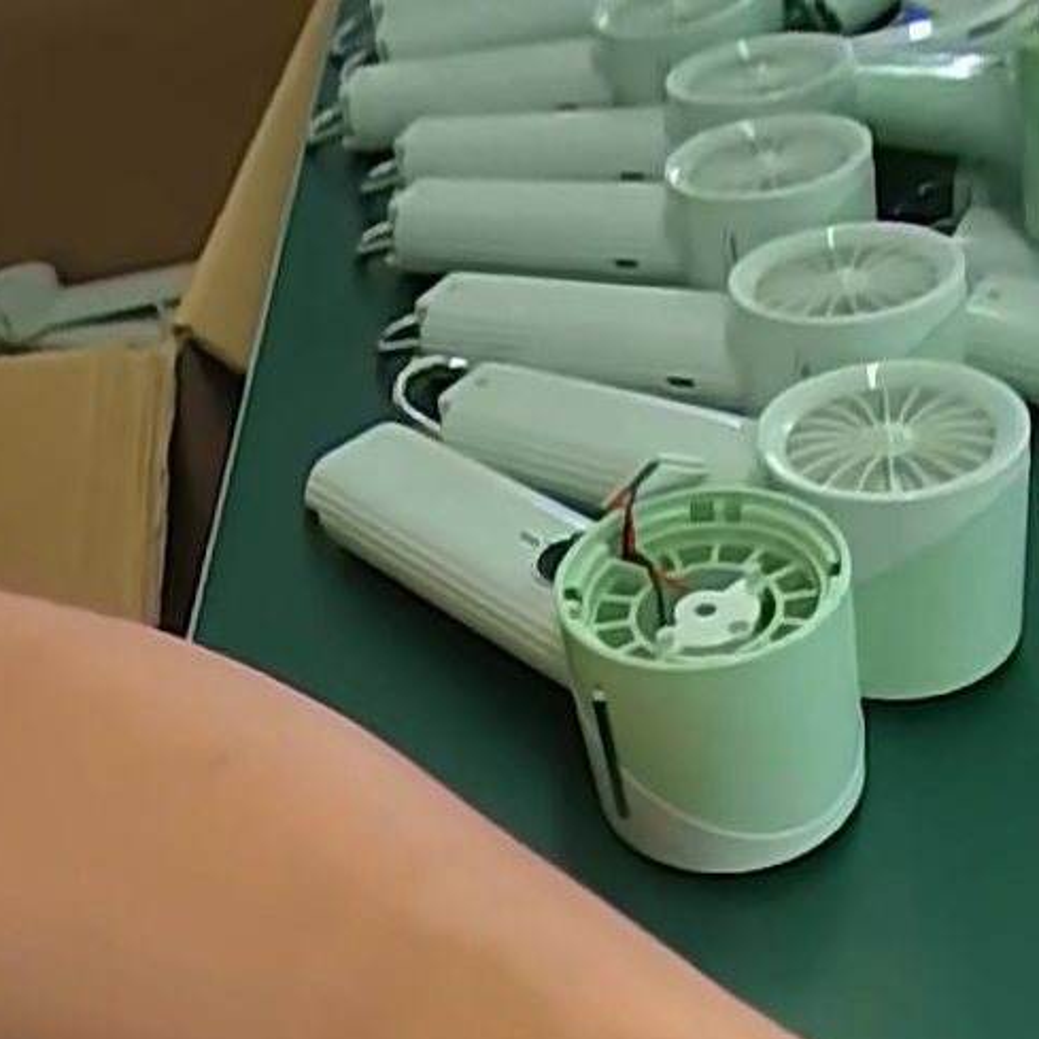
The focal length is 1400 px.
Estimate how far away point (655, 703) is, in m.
0.324
